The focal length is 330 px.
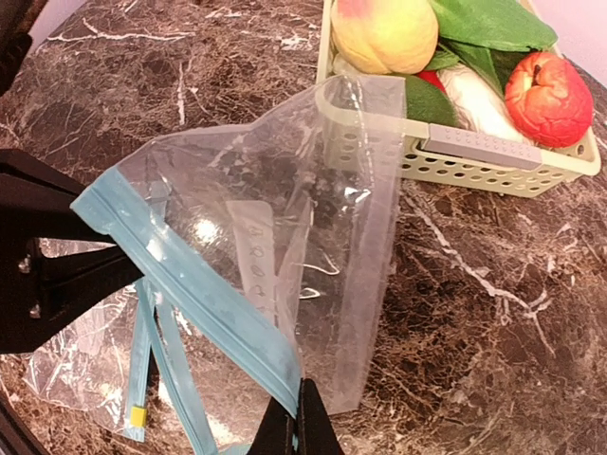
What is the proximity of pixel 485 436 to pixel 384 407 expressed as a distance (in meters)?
0.089

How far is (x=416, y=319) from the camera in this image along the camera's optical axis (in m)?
0.212

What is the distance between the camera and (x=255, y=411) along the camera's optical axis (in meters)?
0.197

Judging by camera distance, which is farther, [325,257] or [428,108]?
[325,257]

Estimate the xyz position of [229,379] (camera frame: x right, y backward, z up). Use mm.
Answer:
(-44, -204, -104)

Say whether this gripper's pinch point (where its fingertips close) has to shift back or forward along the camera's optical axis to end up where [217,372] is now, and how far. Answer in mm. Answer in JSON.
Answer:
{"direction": "forward", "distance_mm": 113}

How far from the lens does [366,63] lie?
0.200 m

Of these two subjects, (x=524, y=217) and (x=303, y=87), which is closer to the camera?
(x=524, y=217)

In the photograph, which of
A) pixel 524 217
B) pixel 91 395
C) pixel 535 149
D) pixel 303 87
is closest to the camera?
pixel 535 149

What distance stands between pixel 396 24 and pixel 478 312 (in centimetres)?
20.8

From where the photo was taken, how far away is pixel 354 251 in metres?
0.230

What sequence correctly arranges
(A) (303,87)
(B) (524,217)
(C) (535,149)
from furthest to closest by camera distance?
(A) (303,87), (B) (524,217), (C) (535,149)

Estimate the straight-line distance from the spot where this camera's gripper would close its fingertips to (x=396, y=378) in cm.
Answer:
13.8

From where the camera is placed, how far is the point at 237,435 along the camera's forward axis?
0.628 feet

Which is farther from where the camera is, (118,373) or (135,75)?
(135,75)

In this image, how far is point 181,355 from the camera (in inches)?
8.13

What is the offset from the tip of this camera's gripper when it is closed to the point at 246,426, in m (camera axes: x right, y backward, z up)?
(-0.034, -0.100, -0.084)

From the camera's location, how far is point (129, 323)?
0.216 metres

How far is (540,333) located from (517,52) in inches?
8.43

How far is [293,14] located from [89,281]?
34.0 cm

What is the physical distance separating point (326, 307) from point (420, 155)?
122mm

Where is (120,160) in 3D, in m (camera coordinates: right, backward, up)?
(-0.154, -0.257, 0.060)

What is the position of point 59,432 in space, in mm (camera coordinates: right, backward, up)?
(-200, -188, -174)

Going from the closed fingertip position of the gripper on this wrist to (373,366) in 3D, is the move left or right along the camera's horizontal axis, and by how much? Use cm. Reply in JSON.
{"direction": "right", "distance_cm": 5.3}

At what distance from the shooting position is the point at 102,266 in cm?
11.6

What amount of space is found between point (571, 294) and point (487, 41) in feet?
0.718

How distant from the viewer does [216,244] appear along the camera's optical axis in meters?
0.239
